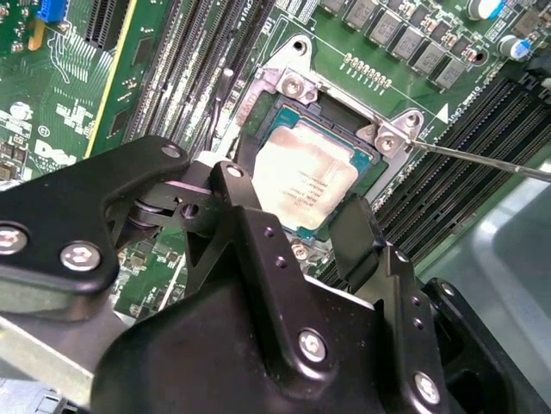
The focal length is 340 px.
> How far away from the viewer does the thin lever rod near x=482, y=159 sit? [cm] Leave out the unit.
11.2
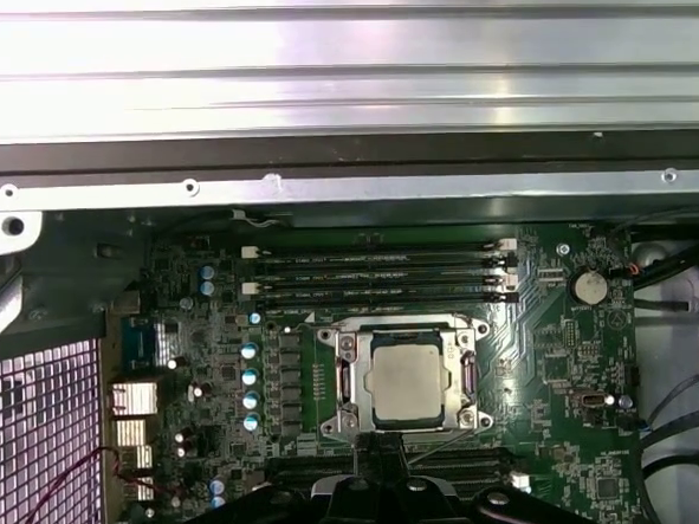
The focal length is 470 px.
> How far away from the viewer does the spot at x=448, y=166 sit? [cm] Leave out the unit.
13.4
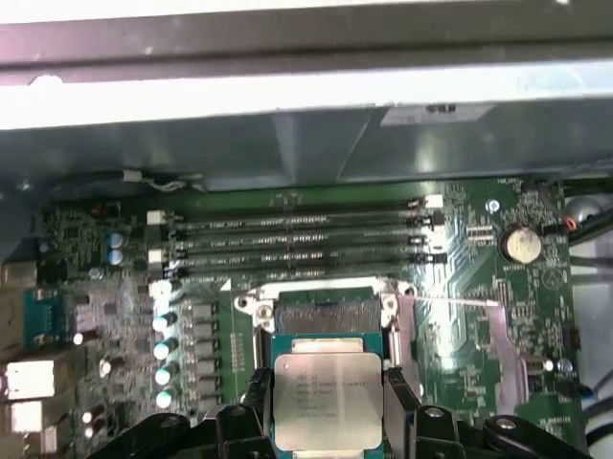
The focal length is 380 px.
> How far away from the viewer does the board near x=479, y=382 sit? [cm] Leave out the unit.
21.6
